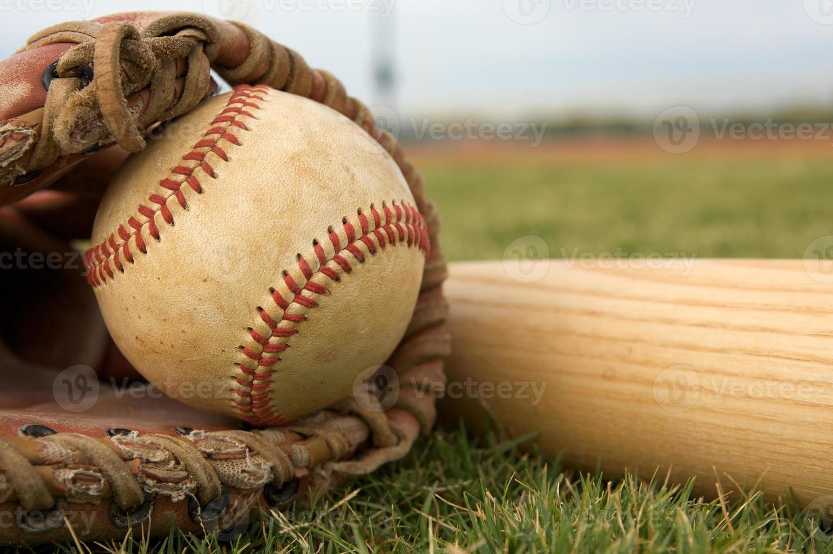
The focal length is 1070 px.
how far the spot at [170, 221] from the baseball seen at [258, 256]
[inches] 0.8
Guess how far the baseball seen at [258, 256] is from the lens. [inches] 9.0
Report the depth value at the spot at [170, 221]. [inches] 9.0
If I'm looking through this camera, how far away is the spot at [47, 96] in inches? 9.0
